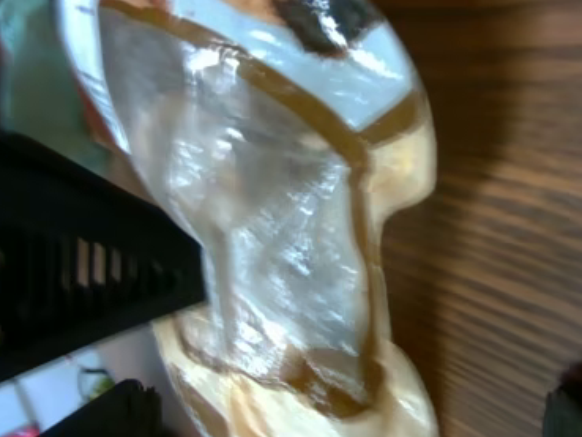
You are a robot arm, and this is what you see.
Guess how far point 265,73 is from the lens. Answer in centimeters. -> 9.3 cm
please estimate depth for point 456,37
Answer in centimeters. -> 8.4 cm
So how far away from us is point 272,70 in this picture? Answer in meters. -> 0.092 m
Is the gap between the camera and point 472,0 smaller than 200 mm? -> yes
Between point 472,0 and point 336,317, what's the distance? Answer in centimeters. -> 6.6 cm
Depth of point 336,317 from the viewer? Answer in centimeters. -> 10.9 cm
